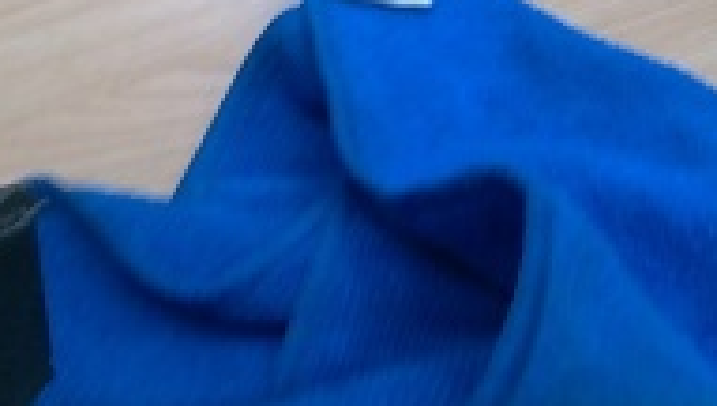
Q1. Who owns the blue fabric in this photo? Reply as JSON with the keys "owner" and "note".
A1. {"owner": null, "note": "The photo can't show who owns the fabric."}

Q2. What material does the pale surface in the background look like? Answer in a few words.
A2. Light-coloured wood

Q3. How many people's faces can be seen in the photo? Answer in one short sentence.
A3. There are no faces in the photo.

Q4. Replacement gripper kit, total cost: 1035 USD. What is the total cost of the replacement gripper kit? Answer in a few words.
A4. 1035 USD

Q5. Does the spot at (666, 265) lie beyond 100 millimetres of the camera? True or false?
A5. True

